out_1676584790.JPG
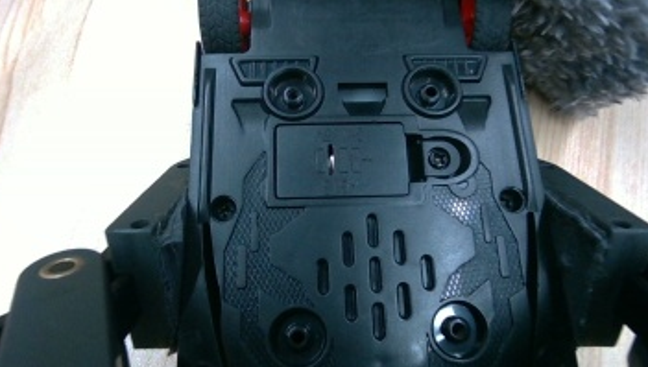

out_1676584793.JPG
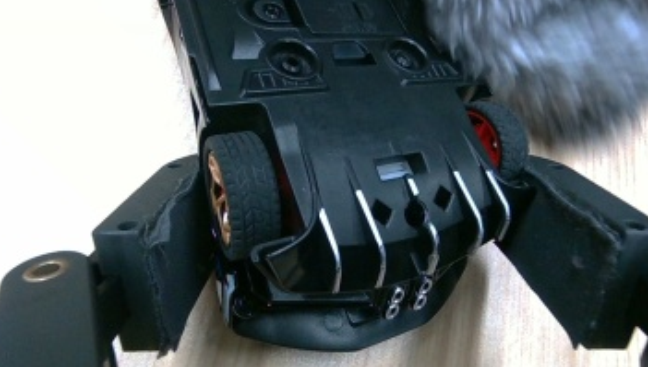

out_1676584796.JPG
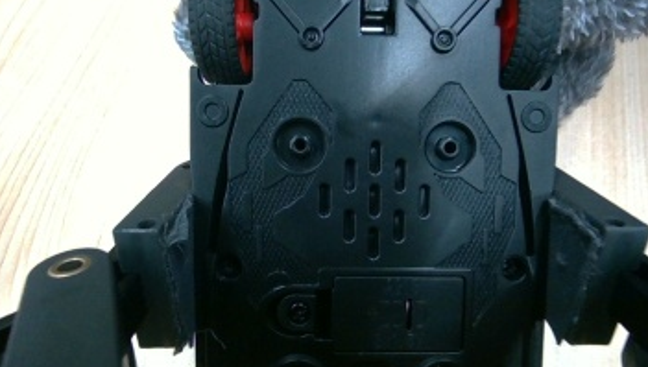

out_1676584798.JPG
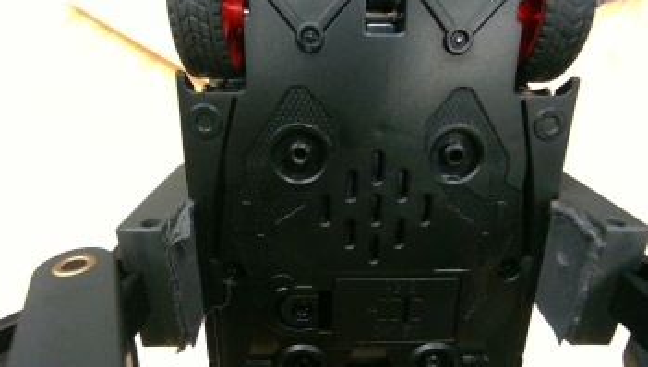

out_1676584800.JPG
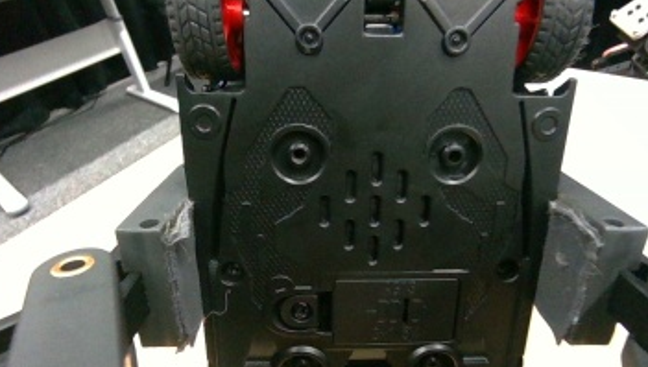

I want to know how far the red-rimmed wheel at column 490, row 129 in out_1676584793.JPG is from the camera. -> Roughly 81 mm.
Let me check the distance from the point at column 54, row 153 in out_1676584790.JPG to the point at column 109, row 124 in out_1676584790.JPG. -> The distance is about 16 mm.
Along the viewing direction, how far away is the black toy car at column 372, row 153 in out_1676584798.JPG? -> 78 mm.
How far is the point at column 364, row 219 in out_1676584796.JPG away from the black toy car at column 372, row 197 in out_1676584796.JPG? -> Best guess: 5 mm.
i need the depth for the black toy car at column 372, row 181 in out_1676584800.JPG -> It's about 80 mm away.
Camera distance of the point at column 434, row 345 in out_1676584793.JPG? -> That's 100 mm.
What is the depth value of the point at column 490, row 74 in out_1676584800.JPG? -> Roughly 75 mm from the viewpoint.
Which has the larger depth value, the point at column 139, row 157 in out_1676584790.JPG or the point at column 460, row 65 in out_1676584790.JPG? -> The farther one is the point at column 139, row 157 in out_1676584790.JPG.
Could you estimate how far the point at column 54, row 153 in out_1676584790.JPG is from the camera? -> Maybe 111 mm.
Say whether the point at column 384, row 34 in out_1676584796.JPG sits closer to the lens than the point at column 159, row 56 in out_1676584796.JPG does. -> yes
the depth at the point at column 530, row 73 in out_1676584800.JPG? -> 78 mm from the camera.
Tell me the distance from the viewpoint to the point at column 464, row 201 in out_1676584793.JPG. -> It's 72 mm away.
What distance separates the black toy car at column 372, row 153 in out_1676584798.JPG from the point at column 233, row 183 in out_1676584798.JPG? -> Roughly 28 mm.
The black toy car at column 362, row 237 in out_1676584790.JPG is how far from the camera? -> 72 mm, roughly.
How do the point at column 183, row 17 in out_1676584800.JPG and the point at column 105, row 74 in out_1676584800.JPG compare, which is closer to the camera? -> That's the point at column 183, row 17 in out_1676584800.JPG.
